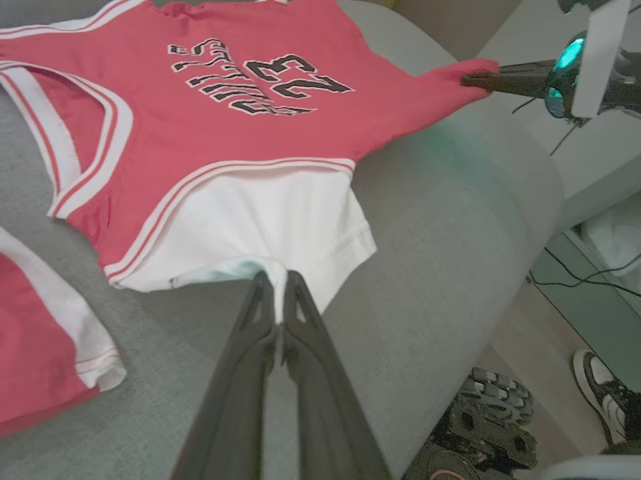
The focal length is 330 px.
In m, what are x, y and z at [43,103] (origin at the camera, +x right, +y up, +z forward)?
(-0.209, 0.105, 0.220)

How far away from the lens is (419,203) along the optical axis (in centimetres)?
35.6

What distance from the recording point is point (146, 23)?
0.307 metres

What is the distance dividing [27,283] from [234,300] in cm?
11.8

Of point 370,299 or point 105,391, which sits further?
point 370,299

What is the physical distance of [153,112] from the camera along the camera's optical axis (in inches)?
9.34

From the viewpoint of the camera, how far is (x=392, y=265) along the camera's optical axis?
299 mm

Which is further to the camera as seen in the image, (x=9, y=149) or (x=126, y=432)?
(x=9, y=149)

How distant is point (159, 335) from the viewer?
186 millimetres

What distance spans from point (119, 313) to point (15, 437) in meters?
0.078

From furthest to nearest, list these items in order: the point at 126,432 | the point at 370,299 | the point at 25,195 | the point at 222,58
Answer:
the point at 222,58, the point at 370,299, the point at 25,195, the point at 126,432

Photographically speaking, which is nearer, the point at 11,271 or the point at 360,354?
the point at 11,271

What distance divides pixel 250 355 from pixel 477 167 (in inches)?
17.78

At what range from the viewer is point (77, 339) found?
0.155 metres

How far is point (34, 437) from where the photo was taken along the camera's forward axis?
138mm

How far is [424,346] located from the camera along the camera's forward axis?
279mm

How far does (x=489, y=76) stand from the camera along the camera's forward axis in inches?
13.62

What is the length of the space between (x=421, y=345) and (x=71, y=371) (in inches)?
9.78

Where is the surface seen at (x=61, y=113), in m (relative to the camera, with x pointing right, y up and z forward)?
(-0.195, 0.097, 0.222)

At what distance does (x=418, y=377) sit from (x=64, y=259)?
10.49 inches

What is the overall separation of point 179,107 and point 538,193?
483 millimetres

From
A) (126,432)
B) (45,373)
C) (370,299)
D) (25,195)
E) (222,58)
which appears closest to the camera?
(45,373)

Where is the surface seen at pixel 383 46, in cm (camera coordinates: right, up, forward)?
(9.6, 29.9, 52.6)
